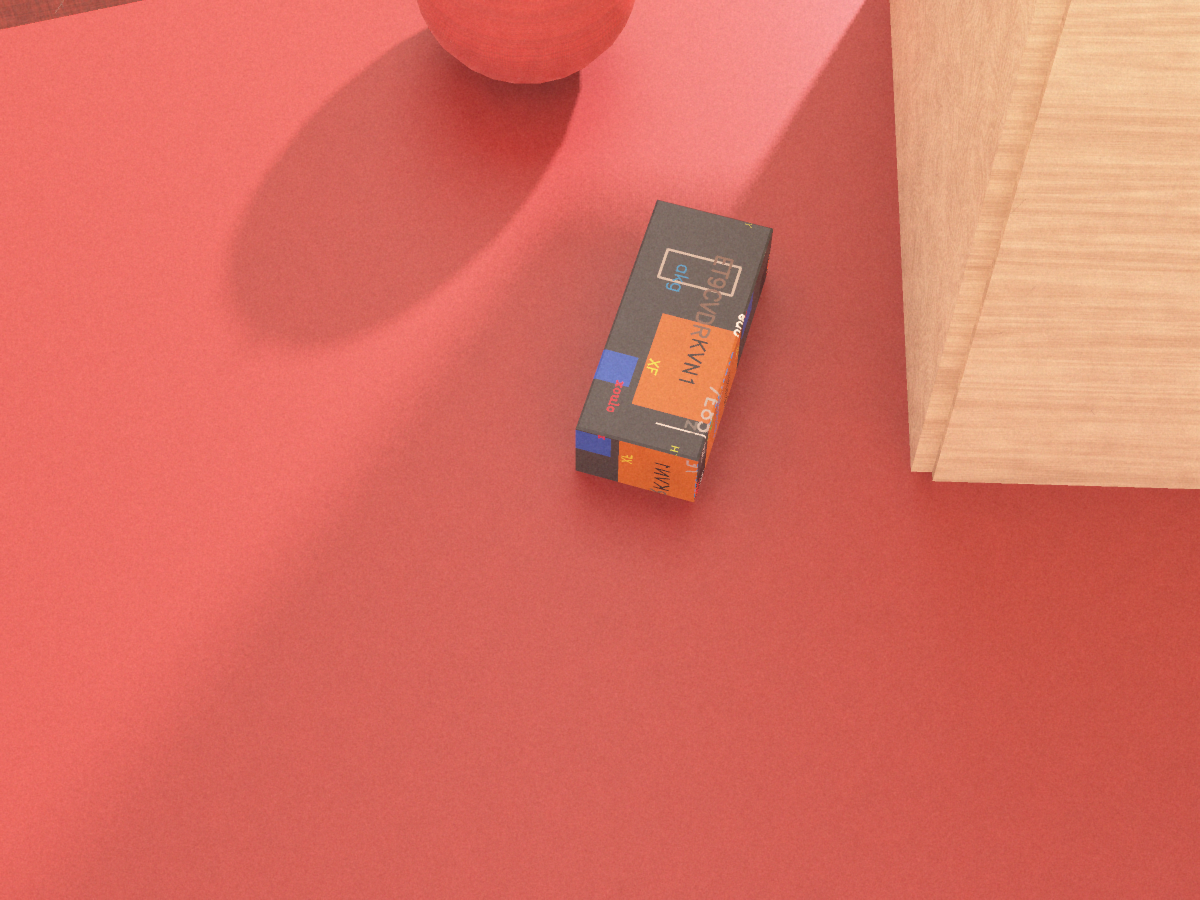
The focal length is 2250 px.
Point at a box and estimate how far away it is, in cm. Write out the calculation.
Position in the image: (673, 351)
Endpoints: (629, 484), (715, 214)
Apparent span = sqrt((715 - 629)**2 + (484 - 214)**2) = 283 px
Physical span ~ 10.1 cm
Depth = focal length * physical span / apparent span = 2250 * 10.1 / 283 = 80.3 cm
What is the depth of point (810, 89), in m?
0.85
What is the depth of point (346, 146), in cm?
83.3
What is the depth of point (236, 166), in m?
0.83
